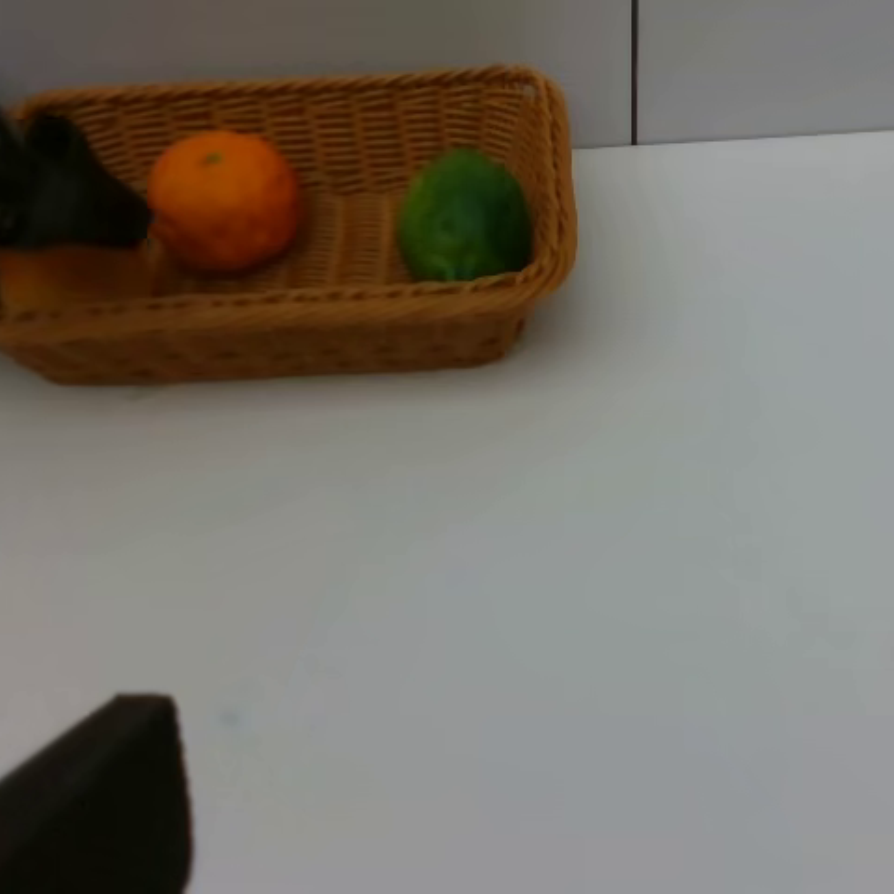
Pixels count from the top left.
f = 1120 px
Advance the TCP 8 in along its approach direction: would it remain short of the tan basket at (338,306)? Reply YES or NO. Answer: YES
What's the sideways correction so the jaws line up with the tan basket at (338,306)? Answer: 9.8 cm left
